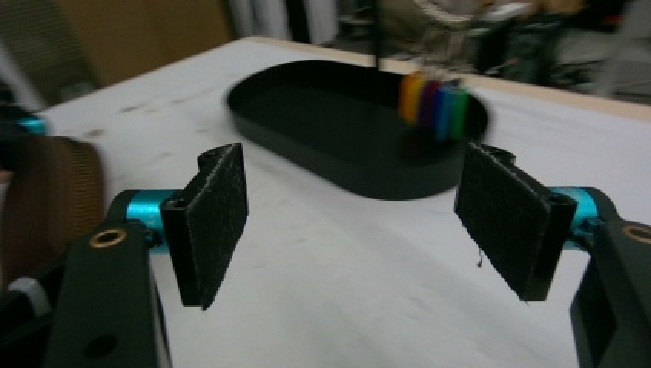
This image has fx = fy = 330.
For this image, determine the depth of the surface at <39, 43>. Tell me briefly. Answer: It's roughly 1.928 m from the lens.
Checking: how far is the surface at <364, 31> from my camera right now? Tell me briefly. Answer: Roughly 2.739 m.
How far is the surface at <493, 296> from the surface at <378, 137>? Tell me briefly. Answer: It's about 0.180 m.
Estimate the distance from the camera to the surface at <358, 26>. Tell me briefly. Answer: 2.738 m.
